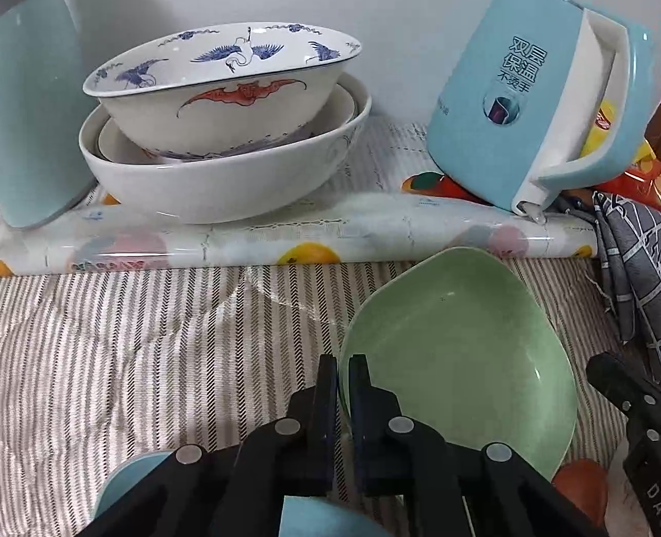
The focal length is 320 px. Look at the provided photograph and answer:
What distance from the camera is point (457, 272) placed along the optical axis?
17.7 centimetres

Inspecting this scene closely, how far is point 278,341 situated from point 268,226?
0.068m

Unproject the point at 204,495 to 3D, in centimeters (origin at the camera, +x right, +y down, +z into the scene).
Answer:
(-3.0, 5.3, 5.6)

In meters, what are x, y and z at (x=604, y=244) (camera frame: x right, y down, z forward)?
(0.254, -0.027, 0.212)

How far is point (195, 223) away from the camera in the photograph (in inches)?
6.63

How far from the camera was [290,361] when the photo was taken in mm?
162

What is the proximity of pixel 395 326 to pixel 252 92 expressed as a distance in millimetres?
139

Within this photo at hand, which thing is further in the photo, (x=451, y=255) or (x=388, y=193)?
(x=388, y=193)

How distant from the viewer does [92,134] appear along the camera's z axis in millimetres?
147

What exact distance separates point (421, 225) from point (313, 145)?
0.300ft

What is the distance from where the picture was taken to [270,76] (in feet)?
0.384

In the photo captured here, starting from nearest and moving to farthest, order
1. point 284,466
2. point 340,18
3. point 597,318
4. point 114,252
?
point 284,466 → point 114,252 → point 597,318 → point 340,18

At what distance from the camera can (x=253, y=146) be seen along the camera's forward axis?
0.151 meters

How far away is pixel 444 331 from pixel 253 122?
15.3 cm

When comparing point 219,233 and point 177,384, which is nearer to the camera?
point 177,384

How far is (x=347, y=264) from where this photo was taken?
0.199 metres

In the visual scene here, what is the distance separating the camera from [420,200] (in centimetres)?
22.1

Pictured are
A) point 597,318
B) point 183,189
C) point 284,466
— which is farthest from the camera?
point 597,318

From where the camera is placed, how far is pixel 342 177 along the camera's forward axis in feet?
0.809

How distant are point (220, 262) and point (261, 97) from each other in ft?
0.313

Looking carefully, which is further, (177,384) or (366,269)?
(366,269)

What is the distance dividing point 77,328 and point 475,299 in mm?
253

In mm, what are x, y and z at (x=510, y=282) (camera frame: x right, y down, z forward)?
(110, 8, 172)
